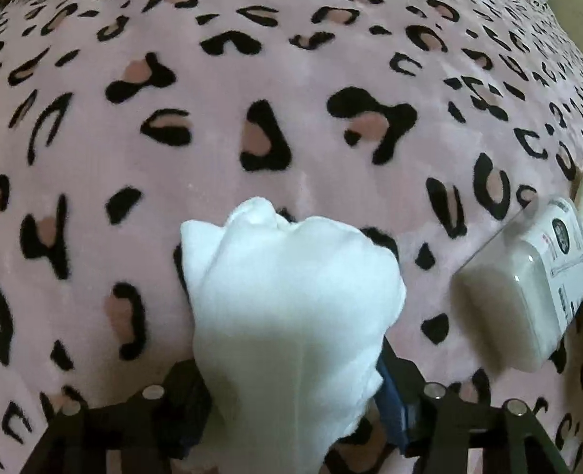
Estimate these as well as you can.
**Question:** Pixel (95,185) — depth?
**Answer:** 10.8 cm

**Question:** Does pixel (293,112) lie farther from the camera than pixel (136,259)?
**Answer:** yes

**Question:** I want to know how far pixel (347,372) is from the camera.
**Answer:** 8.2 cm

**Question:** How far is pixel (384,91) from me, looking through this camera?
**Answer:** 14.0 cm

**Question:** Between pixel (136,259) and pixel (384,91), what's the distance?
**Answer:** 14.5 cm

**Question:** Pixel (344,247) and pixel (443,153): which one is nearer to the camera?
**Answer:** pixel (344,247)

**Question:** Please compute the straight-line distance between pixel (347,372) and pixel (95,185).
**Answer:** 12.4 cm

